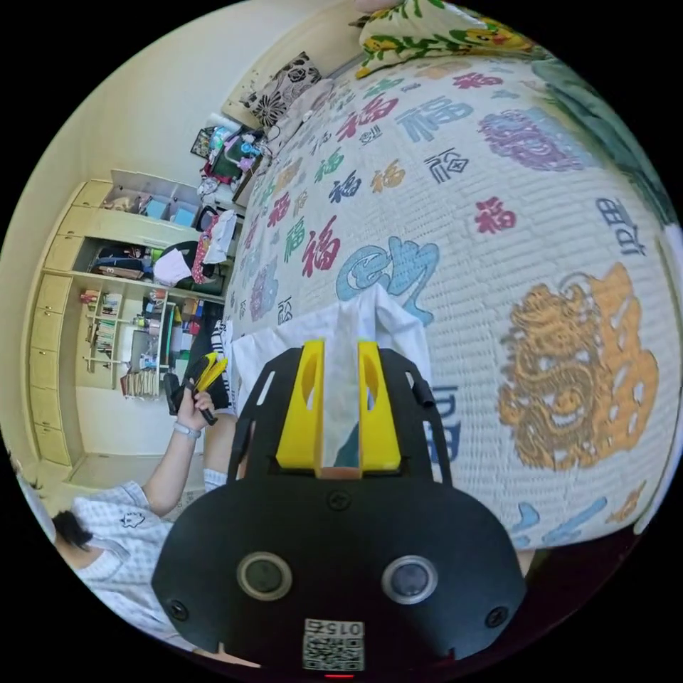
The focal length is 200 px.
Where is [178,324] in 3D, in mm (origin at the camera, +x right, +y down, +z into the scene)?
(-2074, -300, 2130)

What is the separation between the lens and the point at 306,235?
16.78 inches

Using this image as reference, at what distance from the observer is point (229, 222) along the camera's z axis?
1305 millimetres

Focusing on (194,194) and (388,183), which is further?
(194,194)

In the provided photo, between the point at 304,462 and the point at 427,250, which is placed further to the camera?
the point at 427,250

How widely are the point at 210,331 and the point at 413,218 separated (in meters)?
0.830

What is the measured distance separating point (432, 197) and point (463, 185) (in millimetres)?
47

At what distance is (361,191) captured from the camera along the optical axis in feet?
1.017

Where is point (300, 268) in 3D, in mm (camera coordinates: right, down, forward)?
(-82, -176, 423)

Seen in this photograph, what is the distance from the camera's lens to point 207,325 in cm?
74.9

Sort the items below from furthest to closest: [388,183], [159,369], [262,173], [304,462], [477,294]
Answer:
[159,369]
[262,173]
[388,183]
[477,294]
[304,462]

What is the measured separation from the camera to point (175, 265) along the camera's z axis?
1.416 m

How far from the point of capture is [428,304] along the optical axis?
21.6cm

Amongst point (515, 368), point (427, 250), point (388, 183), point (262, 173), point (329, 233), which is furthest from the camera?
point (262, 173)

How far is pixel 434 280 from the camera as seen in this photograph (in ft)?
0.697

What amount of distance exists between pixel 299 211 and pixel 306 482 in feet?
1.970

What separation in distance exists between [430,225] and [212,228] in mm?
1917

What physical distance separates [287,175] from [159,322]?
90.14 inches

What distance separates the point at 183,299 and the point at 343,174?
8.486 feet

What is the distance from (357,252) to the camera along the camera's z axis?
0.996 feet

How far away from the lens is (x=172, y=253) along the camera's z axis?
1.424 meters

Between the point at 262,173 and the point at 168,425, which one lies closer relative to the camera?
the point at 262,173

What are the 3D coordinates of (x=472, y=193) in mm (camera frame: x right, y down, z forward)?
(169, -192, 172)
